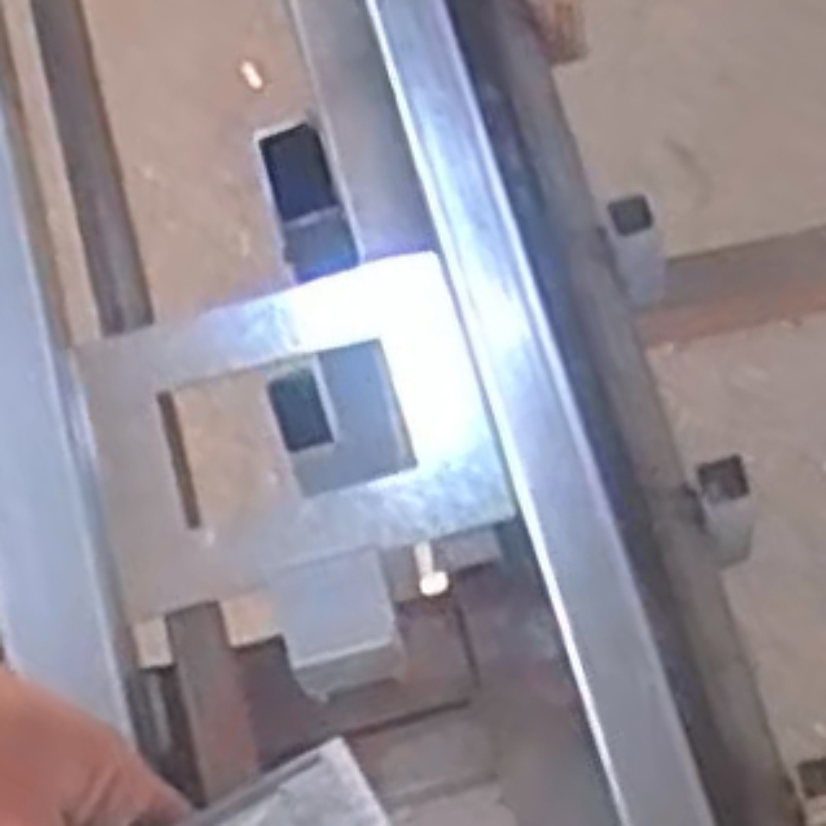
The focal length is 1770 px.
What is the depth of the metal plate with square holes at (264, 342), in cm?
68.5
